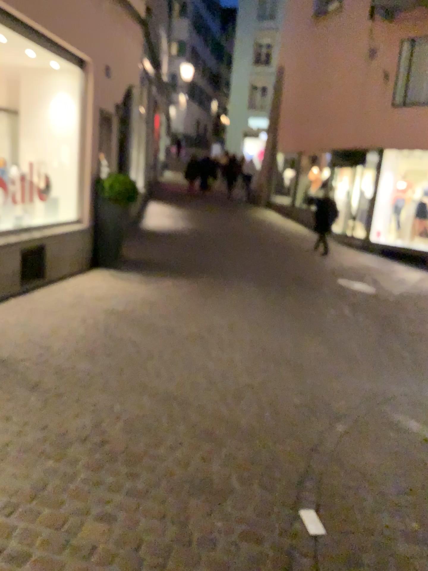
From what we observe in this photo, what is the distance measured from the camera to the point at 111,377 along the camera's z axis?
3.42 m

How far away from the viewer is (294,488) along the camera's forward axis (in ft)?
7.96

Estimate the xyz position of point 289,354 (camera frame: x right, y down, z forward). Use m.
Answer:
(0.78, 0.77, 4.89)

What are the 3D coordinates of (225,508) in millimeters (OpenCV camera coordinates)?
(54, 1029, 2150)

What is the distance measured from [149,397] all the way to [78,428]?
68 cm

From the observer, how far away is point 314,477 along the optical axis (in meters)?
2.57

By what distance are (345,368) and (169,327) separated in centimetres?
185

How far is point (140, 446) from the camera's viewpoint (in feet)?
8.37

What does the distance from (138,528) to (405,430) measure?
233 centimetres

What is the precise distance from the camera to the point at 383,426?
139 inches

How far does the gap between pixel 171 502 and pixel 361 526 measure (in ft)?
2.84

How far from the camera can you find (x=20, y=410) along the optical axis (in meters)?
2.69

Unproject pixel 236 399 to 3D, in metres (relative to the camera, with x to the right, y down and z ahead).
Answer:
(0.17, 0.87, 3.48)

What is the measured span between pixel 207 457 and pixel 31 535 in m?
1.01

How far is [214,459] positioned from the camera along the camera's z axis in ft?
8.38

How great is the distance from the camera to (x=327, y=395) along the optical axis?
402 centimetres

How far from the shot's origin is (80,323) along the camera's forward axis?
4480 millimetres
